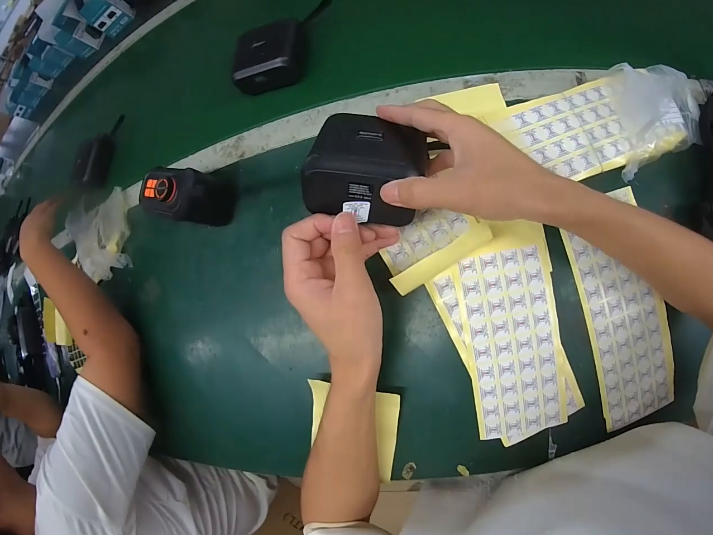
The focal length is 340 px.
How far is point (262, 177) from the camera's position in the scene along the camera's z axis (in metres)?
0.39

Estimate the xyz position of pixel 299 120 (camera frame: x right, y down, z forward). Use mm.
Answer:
(-70, -173, 377)

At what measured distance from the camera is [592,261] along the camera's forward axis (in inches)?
10.93

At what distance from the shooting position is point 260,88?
15.00 inches

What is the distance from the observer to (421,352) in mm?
331

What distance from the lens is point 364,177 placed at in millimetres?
227

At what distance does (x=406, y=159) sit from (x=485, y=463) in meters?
0.31

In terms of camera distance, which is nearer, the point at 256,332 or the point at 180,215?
the point at 180,215

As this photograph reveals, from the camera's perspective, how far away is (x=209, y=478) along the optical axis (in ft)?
1.64

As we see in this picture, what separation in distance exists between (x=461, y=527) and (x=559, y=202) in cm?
30.2

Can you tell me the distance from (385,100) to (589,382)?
0.37m

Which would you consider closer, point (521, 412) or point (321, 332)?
point (321, 332)

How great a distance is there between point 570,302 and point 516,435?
0.15 m

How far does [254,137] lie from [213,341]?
0.26m

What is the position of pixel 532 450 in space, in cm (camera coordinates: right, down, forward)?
(17.9, 19.0, 28.5)

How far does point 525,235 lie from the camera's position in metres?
0.30

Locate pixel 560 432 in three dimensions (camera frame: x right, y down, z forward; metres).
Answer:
(0.207, 0.170, 0.278)

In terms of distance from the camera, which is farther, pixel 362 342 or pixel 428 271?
pixel 428 271

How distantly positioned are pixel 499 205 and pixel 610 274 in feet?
0.59

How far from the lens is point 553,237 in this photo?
294 millimetres

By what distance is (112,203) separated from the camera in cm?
44.8
